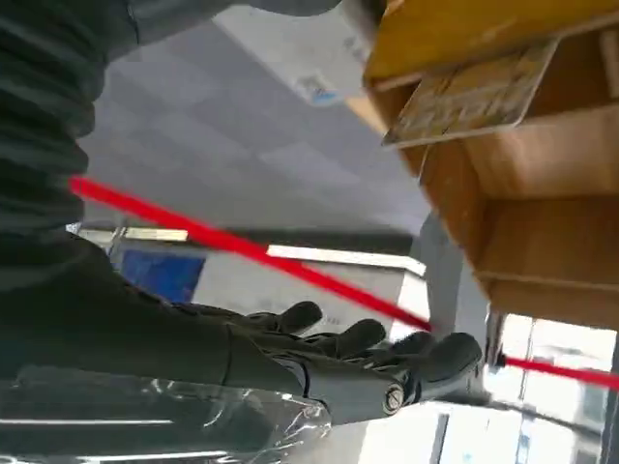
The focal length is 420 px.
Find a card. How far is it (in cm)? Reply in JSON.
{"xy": [472, 96], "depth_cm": 13.9}
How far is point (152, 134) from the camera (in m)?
2.730
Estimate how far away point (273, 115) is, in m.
2.092
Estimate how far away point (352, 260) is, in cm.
376.7
